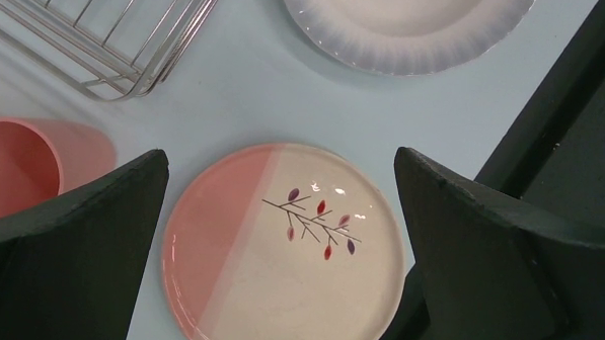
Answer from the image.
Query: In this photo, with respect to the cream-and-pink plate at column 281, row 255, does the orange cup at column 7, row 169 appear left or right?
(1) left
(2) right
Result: (1)
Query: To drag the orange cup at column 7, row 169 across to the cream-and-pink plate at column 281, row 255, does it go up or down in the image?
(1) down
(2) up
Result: (1)
